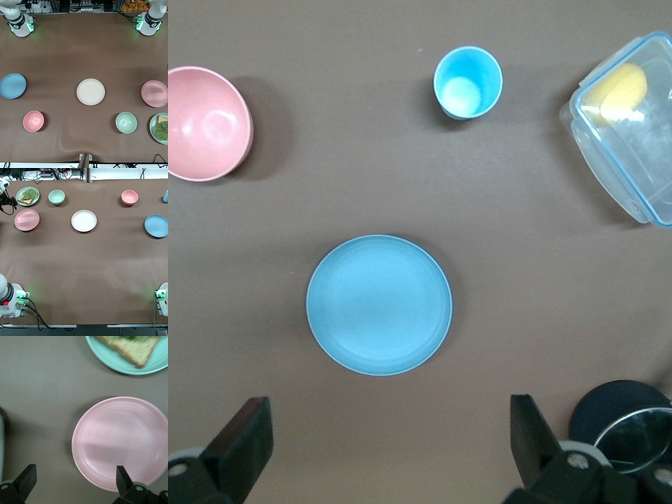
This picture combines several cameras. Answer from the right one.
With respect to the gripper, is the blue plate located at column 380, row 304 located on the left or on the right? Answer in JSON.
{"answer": "left"}

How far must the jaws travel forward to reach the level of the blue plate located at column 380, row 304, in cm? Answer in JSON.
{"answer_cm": 41.0}

